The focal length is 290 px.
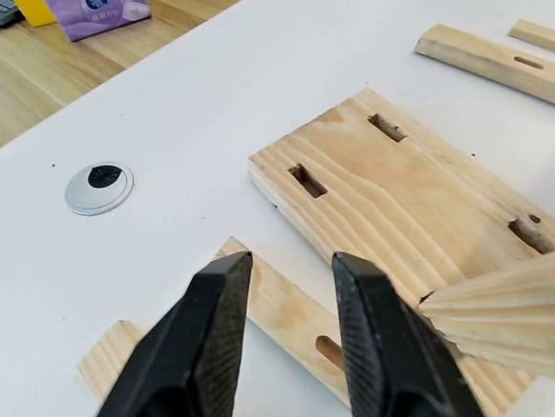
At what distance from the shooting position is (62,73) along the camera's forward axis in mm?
405

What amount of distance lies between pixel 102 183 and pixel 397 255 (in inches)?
10.21

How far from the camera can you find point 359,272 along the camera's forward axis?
73mm

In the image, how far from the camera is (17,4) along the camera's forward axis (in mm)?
455

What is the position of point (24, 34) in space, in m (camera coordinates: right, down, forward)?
(-0.388, -0.265, 0.467)

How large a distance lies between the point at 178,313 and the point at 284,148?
187 mm

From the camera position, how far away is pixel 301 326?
159 mm

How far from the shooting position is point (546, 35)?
0.33 m

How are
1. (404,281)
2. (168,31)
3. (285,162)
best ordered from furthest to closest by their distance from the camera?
(168,31) → (285,162) → (404,281)

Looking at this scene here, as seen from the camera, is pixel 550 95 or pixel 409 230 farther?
pixel 550 95

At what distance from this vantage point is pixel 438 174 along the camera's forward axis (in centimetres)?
20.6

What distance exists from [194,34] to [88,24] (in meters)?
0.16

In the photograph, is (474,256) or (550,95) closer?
(474,256)

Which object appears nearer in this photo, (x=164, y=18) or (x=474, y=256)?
(x=474, y=256)

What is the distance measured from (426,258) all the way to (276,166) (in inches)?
4.83

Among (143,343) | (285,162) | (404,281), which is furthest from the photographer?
(285,162)

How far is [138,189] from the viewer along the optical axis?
10.41 inches

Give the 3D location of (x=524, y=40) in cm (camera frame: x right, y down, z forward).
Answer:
(28.8, -19.6, 34.2)

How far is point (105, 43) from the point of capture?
17.14 inches

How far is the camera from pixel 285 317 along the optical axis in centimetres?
16.3

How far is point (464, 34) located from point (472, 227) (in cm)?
25.0

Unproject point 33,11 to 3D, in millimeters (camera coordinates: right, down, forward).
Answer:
(-366, -293, 459)

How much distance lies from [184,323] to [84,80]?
446mm
